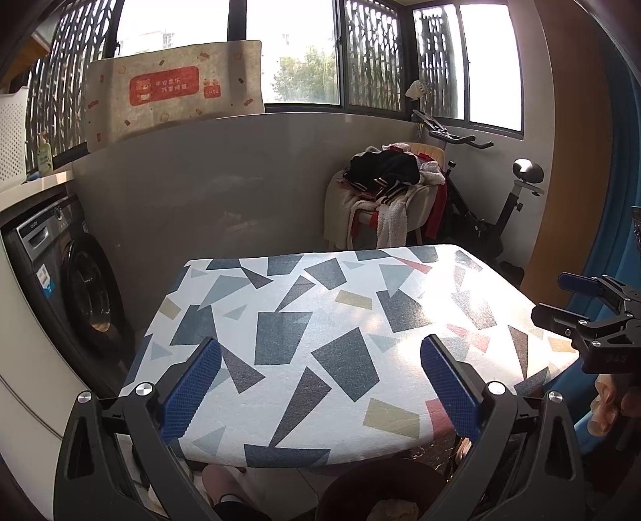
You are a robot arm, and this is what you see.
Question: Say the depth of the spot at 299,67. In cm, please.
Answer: Close to 117.7 centimetres.

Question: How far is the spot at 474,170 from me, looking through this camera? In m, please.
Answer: Looks like 1.364 metres.

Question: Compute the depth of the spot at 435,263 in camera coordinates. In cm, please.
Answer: Looks like 68.0 centimetres.

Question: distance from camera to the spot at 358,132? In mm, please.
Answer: I'd estimate 1387 millimetres.

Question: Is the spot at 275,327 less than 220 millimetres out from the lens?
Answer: no

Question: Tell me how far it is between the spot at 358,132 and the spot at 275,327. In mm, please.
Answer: Best guess: 1371 millimetres.

